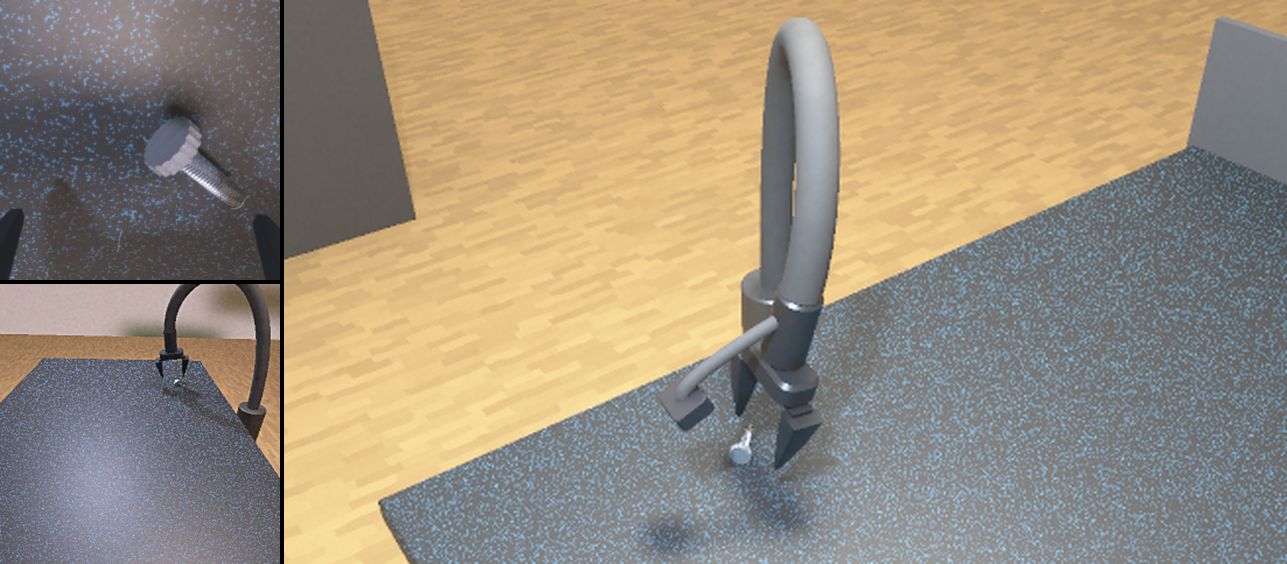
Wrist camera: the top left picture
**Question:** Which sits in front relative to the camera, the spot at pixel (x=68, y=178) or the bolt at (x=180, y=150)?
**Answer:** the bolt at (x=180, y=150)

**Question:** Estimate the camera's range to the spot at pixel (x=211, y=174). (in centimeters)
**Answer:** about 14.0cm

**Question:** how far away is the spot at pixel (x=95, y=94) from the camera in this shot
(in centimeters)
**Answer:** about 13.2cm

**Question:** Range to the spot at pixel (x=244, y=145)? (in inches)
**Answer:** about 6.1in

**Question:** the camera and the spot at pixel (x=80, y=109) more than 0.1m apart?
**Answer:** yes

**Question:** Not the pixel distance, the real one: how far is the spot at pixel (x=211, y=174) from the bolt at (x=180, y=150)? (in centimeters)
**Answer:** about 2.5cm

